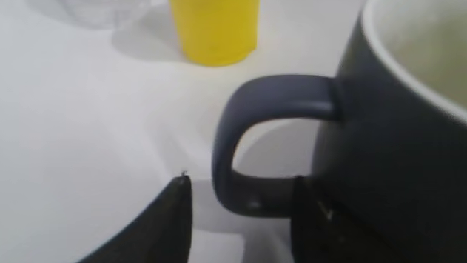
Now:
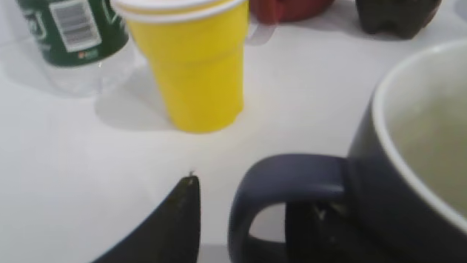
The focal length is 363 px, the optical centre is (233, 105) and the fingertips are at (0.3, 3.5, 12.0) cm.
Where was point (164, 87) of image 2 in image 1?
[180, 14]
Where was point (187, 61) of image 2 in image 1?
out of view
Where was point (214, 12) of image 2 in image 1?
out of view
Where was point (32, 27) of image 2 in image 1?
out of view
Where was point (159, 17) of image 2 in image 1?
out of view
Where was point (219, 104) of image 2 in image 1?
[232, 37]
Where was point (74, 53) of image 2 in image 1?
out of view
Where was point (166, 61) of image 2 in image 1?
out of view
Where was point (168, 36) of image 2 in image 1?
out of view
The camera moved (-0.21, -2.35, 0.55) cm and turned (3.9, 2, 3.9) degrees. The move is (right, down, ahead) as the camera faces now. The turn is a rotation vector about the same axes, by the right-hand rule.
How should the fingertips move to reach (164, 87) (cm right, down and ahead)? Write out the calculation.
Match in image 1: (180, 14)
Lens distortion: small
Corrected for the turn = (180, 14) rotated by (-3.9, -2, -3.9) degrees = (163, 44)
Parallax in y = 44 - 87 = -43 px
Pixels from centre = 44 - 105 = -61 px
Depth = (focal length * move down - pixels from centre * move ahead) / parallax = (363 * (-2.35) - (-61) * 0.55) / (-43) = (-853.05 - (-33.55)) / (-43) = -819.5 / (-43) = 19.1 cm
Right of the camera = (x - centre x) * depth / focal length = (164 - 233) * 19.1 / 363 = -3.6 cm
Down from the camera = (y - centre y) * depth / focal length = (87 - 105) * 19.1 / 363 = -0.9 cm
From the fingertips = (right, down, depth) - fingertips = (-3.6, -0.9, 19.1) - (0.3, 3.5, 12.0) = (-3.9, -4.4, 7.1) cm
If I closed now, would that point be between the fingertips? no
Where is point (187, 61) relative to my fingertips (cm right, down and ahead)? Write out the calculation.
Match in image 1: out of view, so can't triangulate
Depth by eye ≈ 17.4 cm
Right of the camera = (x - centre x) * depth / focal length = (187 - 233) * 17.4 / 363 = -2.2 cm
Down from the camera = (y - centre y) * depth / focal length = (61 - 105) * 17.4 / 363 = -2.1 cm
From the fingertips = (right, down, depth) - fingertips = (-2.2, -2.1, 17.4) - (0.3, 3.5, 12.0) = (-2.5, -5.6, 5.4) cm
If I closed now, would that point be between the fingertips? no
